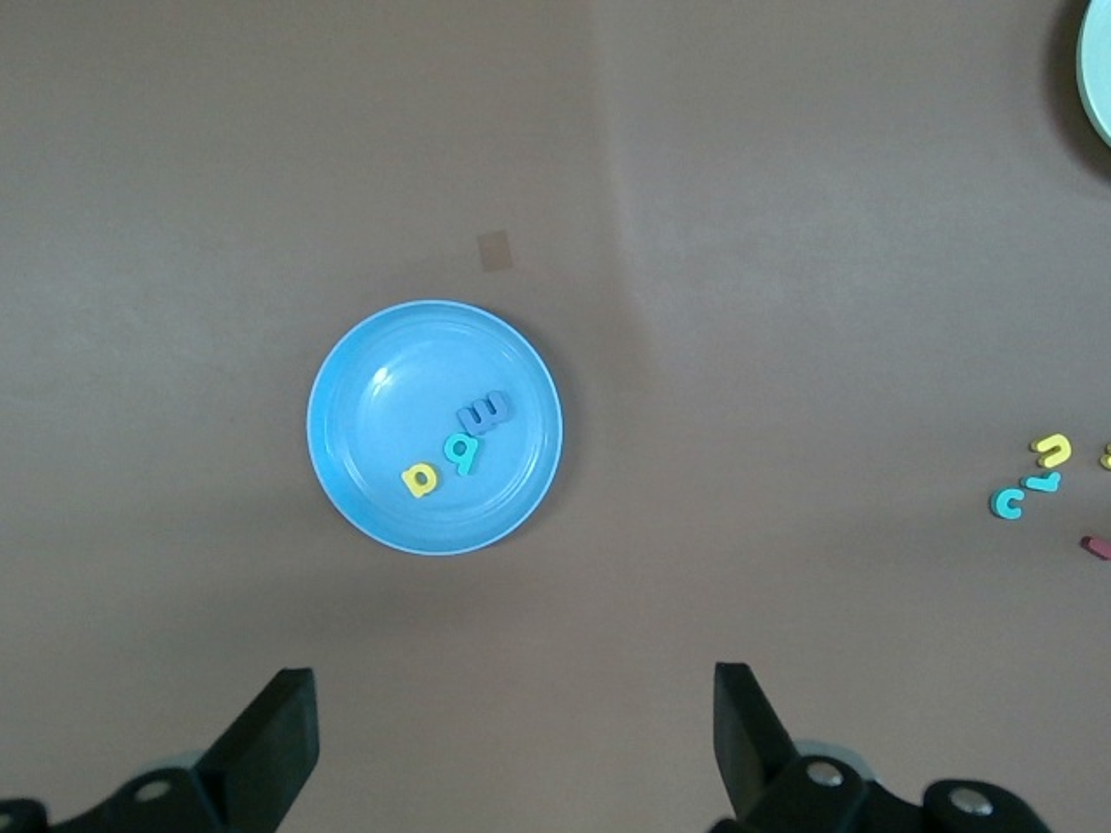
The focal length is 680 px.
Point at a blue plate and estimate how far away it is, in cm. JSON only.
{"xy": [422, 363], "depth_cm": 53.3}
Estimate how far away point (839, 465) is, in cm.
54.3
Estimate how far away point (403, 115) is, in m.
0.519
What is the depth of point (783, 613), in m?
0.555
